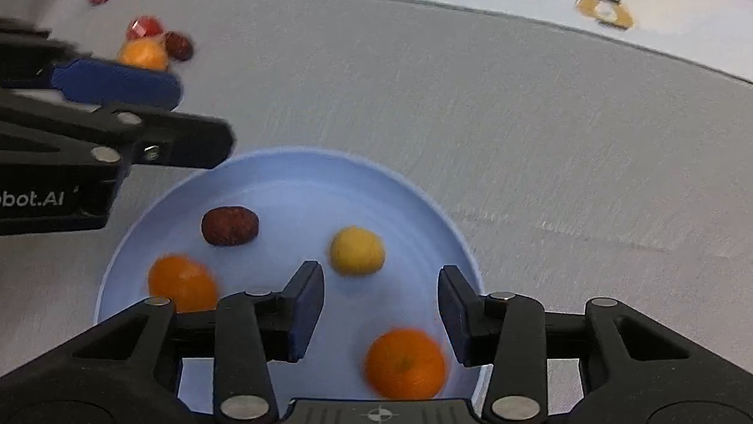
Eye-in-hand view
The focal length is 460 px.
The dark red date is roughly 2.2 cm across.
A straight line from the light blue plate at (435, 222) to the dark red date at (229, 226) would be 11.3 cm long.
Seen from the camera, the dark red date lies at a depth of 24.5 cm.
A grasp on the yellow fruit requires a jaw opening of about 2.9 cm.
By my estimate, the light blue plate is 24.2 cm from the camera.
